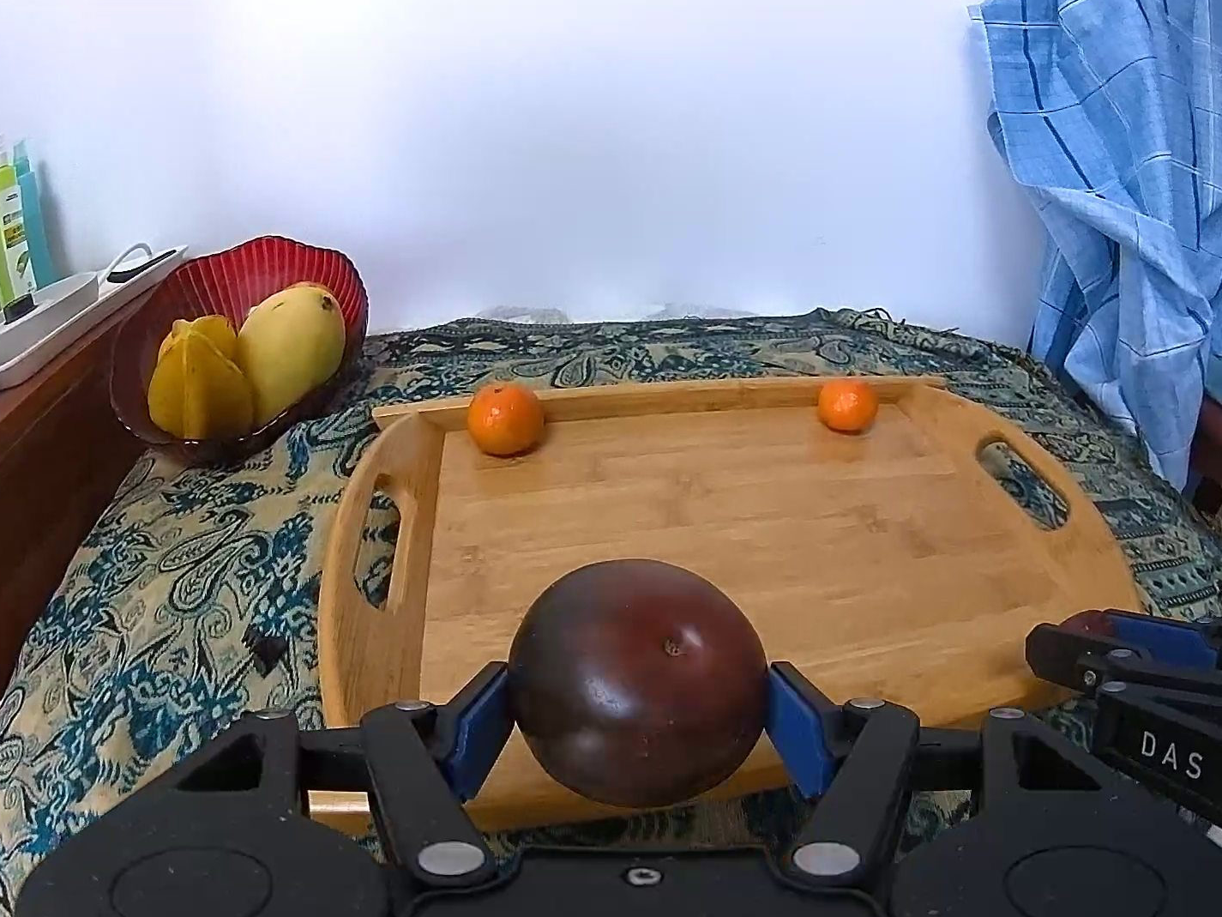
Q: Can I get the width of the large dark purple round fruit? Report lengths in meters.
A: approximately 0.057 m
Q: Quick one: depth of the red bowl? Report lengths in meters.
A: approximately 0.441 m
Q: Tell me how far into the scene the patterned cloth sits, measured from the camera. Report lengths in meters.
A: approximately 0.272 m
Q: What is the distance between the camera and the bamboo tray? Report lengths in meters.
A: approximately 0.298 m
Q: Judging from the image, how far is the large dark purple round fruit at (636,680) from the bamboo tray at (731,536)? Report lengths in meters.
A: approximately 0.180 m
